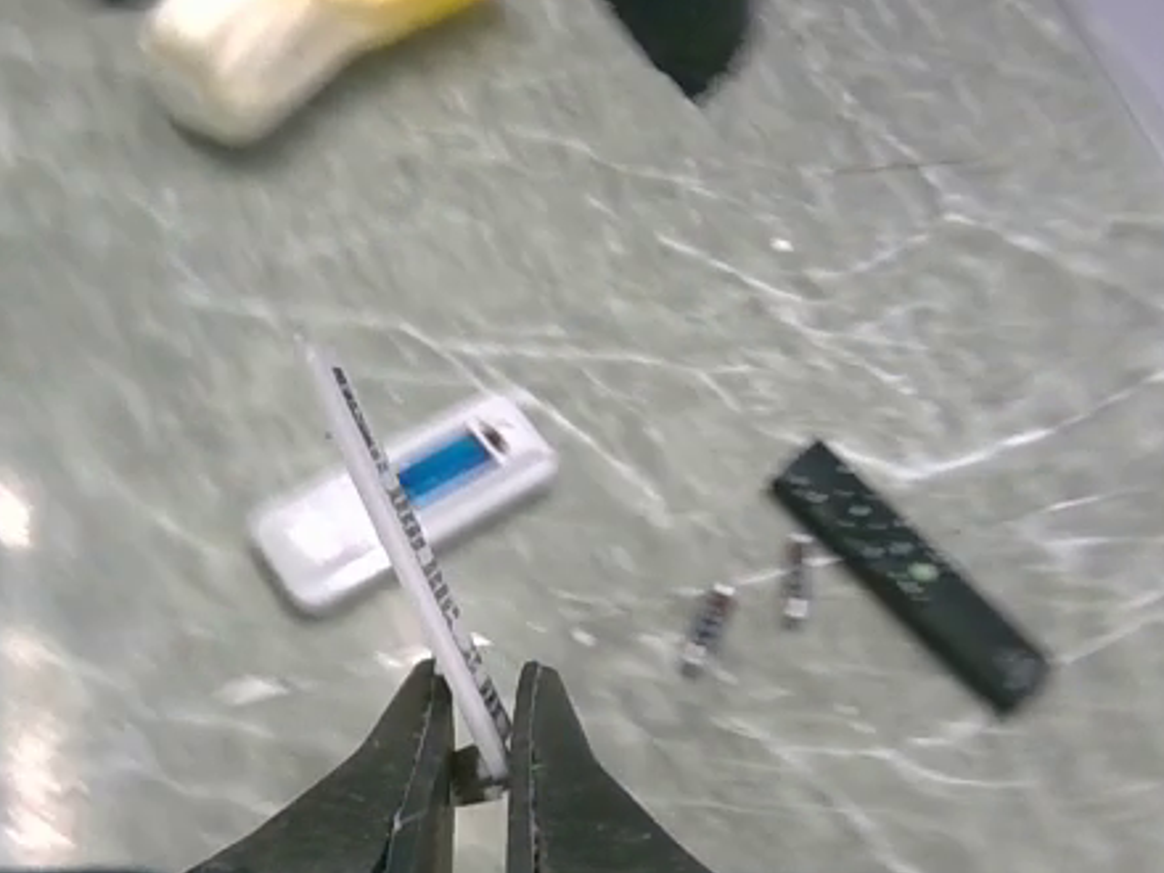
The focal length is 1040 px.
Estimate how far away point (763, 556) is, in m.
0.483
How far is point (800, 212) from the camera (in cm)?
57.5
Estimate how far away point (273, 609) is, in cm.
43.4
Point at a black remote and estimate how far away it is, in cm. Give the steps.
Pixel: (908, 578)
Endpoints: (790, 460), (1033, 696)
Size in pixels = sqrt((1033 - 790)^2 + (696 - 460)^2) = 339 px
Physical size ≈ 15.1 cm
Distance = focal length * physical size / size in pixels = 1040 * 15.1 / 339 = 46.3 cm
